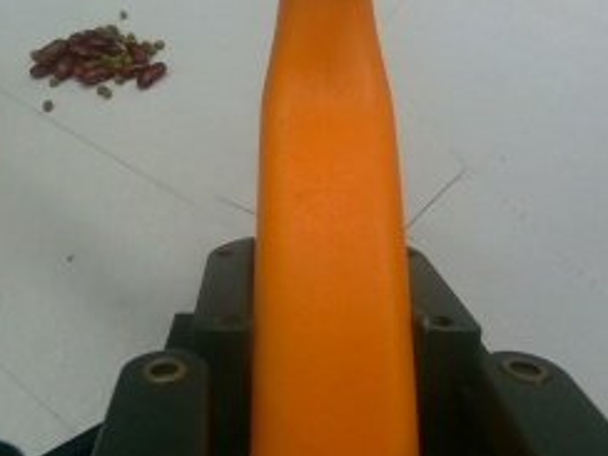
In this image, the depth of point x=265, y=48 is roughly 28.0cm.
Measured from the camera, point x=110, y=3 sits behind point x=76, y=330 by 11.7cm.
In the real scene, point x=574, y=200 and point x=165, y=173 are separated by 16.7cm, point to point.
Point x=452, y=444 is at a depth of 7.8cm.
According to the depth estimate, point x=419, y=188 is 22.7cm from the camera.
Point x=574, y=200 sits 22.5cm from the camera.
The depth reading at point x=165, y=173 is 22.9cm.
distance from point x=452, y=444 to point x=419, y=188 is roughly 15.9cm
